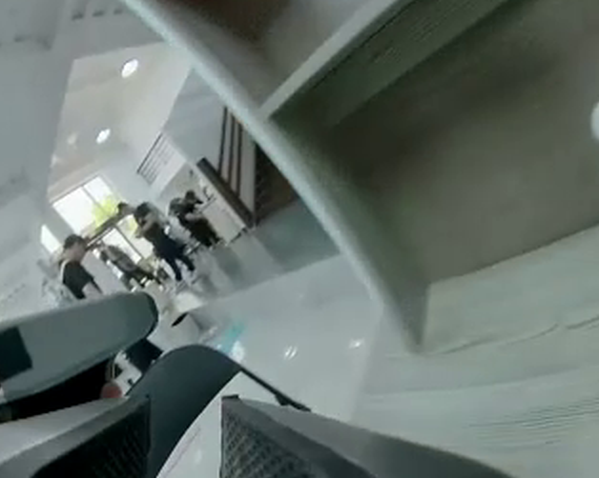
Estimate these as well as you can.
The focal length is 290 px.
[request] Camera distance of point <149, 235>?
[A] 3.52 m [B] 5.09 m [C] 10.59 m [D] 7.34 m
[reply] A
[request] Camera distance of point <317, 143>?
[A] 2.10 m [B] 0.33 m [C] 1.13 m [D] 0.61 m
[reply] B
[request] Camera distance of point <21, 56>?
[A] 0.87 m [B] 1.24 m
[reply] B
